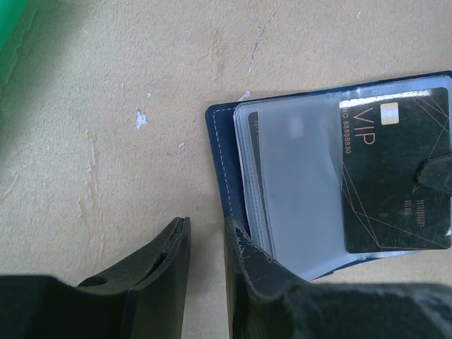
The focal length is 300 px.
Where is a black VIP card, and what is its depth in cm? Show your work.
Location: (395, 125)
Opposite edges: (394, 95), (398, 249)
Apparent span = sqrt((398 - 394)**2 + (249 - 95)**2) = 154 px
Real span ~ 8.4 cm
Distance from the camera = focal length * real span / apparent span = 300 * 8.4 / 154 = 16.4 cm
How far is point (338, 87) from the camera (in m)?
0.172
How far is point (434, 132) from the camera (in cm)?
15.9
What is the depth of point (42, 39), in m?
0.134
